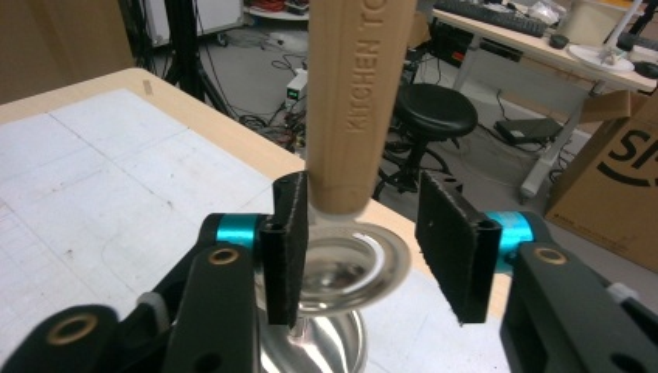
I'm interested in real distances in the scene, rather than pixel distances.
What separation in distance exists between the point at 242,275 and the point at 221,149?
511 millimetres

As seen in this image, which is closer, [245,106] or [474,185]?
[474,185]

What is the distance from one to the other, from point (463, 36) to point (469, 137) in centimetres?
120.2

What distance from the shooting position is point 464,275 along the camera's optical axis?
80mm

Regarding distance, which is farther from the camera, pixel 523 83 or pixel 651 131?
pixel 523 83

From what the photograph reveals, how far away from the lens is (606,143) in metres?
1.223

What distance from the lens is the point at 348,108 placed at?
0.093 metres

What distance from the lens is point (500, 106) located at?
7.436 feet

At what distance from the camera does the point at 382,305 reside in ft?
1.247

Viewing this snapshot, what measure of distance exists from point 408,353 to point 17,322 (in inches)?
15.02

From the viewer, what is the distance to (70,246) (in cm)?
38.5

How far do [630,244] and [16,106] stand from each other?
195.1 centimetres

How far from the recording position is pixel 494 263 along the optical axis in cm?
7.6

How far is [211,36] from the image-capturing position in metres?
2.328

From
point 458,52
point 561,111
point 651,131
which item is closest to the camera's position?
point 651,131

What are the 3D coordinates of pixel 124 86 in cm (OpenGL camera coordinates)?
(-40.8, 20.0, -67.2)

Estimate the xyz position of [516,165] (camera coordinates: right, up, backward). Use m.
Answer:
(0.991, 0.109, -1.776)

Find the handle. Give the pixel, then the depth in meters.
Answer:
(357, 94), 0.090 meters
